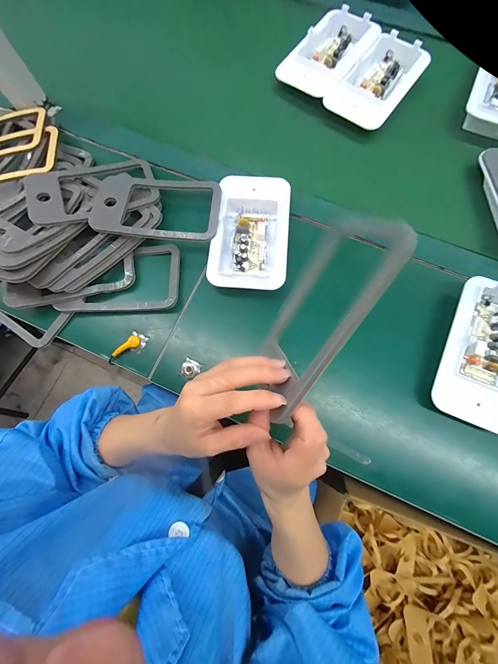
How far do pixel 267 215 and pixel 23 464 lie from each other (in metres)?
0.40

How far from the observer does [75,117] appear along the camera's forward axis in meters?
0.48

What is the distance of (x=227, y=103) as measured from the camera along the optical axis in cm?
70.1

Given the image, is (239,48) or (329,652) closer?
(329,652)

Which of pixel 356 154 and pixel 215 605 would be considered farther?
pixel 356 154

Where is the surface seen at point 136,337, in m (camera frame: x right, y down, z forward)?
(-0.150, 0.007, 0.361)

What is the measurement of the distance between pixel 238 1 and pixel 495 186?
2.145ft

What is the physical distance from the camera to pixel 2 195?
1.334ft

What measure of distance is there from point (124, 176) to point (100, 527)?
1.418 feet

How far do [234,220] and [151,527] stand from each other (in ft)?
1.25

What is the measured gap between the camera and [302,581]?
0.27 m

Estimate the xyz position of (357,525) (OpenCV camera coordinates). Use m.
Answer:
(0.269, 0.481, 0.676)

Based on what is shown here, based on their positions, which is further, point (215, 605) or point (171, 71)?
point (171, 71)

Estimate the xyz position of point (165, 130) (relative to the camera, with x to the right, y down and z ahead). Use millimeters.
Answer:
(-229, -550, 742)

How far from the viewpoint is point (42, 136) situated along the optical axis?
0.42 metres

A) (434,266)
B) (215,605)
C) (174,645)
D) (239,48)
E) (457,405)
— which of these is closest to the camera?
(174,645)

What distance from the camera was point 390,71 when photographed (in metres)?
0.46

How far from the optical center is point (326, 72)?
45.0 cm

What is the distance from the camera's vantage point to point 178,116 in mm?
735

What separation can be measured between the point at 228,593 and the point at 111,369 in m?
1.02

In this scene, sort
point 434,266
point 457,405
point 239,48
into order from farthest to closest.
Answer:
1. point 239,48
2. point 434,266
3. point 457,405

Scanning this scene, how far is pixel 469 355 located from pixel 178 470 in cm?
42.4

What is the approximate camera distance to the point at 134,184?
39.5 centimetres
